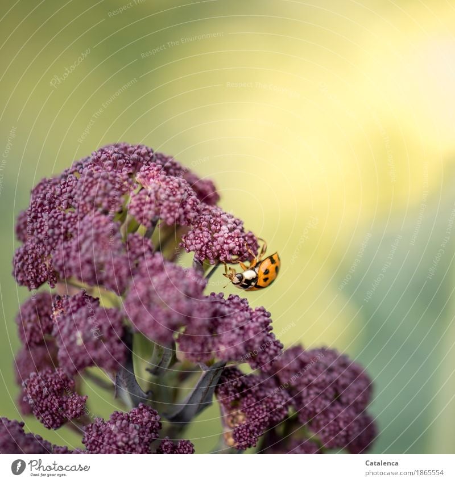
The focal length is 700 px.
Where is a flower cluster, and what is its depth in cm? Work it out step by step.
Pixel: (159, 322)
Endpoints: (20, 214), (355, 452)
Size in the image = √((355 - 20)² + (452 - 214)²) = 411 px
Actual size ≈ 5.1 cm
Depth = focal length × actual size / size in the image = 700 × 5.1 / 411 = 8.7 cm
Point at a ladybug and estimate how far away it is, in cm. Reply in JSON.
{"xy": [255, 271], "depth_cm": 9.3}
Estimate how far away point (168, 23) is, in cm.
10.7
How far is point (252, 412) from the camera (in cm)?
9.1
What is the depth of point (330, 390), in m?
0.097
